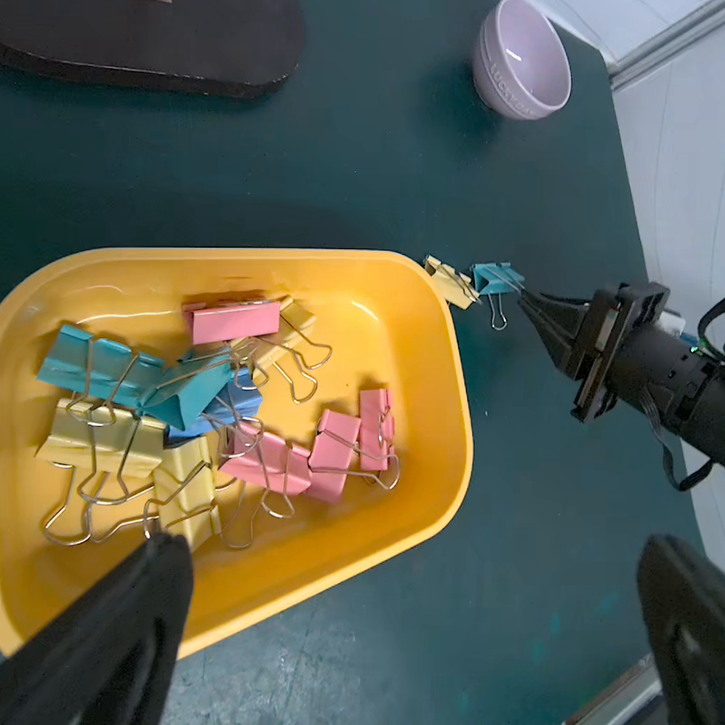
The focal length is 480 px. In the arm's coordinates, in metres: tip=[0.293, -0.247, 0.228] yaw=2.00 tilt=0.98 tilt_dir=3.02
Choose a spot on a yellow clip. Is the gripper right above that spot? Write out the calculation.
Yellow clip: at (65, 450)
Where the gripper would land: (179, 500)
Offset right in the picture ~ -0.052 m
Offset up in the picture ~ 0.023 m
Picture right, in the arm's axes = (cos(yaw), sin(yaw)) = (cos(2.00), sin(2.00)) = (-0.416, 0.909)
Picture up, in the arm's axes = (-sin(yaw), cos(yaw)) = (-0.909, -0.416)
Move = offset right * picture right + offset up * picture up = -0.052 * (-0.416, 0.909) + 0.023 * (-0.909, -0.416) = (0.001, -0.057) m
Target = tip + move = (0.293, -0.247) + (0.001, -0.057) = (0.294, -0.304) m
Length of the move = sqrt(0.001**2 + (-0.057)**2) = 0.057 m
Lined up (within 0.02 m)? 0.057 >= 0.02, so no
